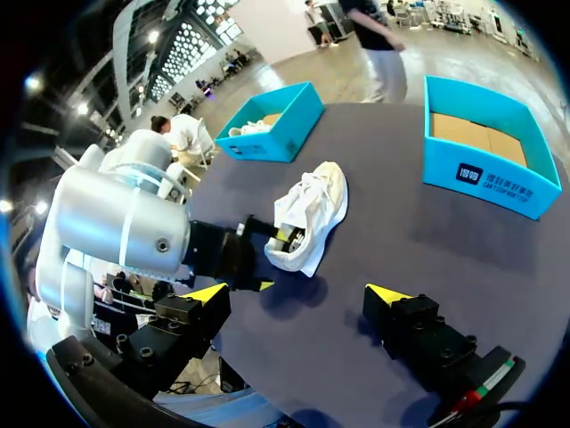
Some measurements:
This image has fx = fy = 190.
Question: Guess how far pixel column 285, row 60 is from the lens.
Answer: 414.9 cm.

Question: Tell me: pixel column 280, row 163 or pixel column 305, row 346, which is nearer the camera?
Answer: Pixel column 305, row 346.

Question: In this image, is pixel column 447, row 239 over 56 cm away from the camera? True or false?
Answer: False.

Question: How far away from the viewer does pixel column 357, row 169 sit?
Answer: 46.8 cm.

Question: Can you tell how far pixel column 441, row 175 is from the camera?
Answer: 30.5 cm.

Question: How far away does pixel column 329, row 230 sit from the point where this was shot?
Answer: 40.9 cm.

